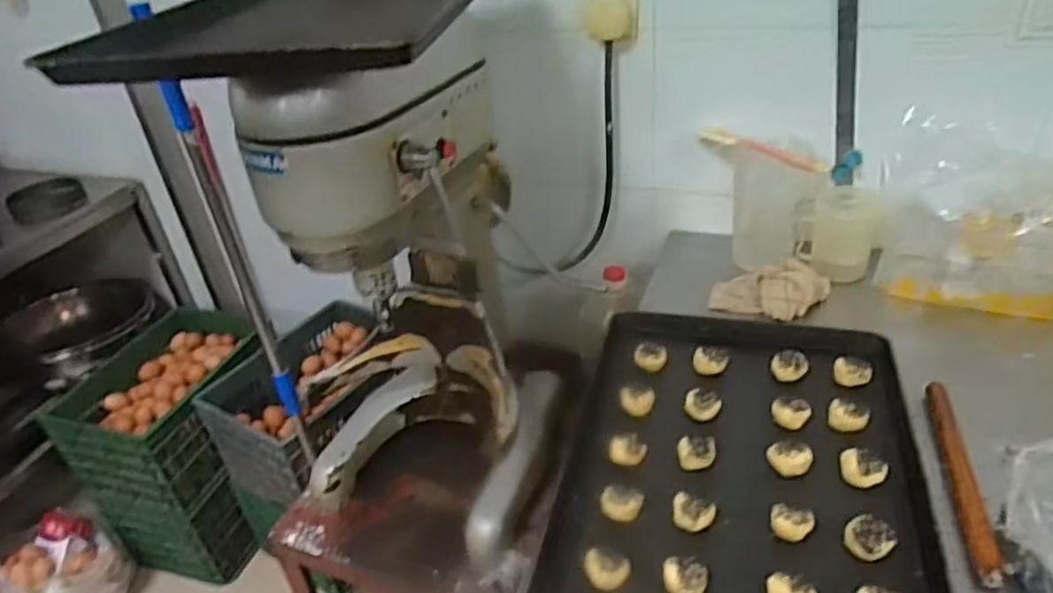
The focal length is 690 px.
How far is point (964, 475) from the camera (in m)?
0.78
